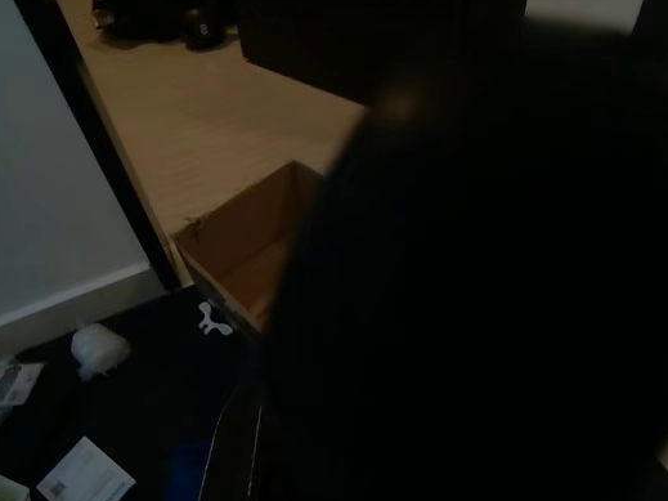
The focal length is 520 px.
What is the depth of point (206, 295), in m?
0.972
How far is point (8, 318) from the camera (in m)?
0.905
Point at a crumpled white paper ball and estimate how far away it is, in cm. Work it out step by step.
Pixel: (99, 347)
Endpoints: (74, 357), (125, 339)
Size in pixels = √((125 − 74)² + (357 − 339)²) = 54 px
Physical size ≈ 8.7 cm
Depth = focal length × physical size ÷ size in pixels = 520 × 8.7 ÷ 54 = 83.8 cm
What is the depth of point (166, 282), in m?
1.023
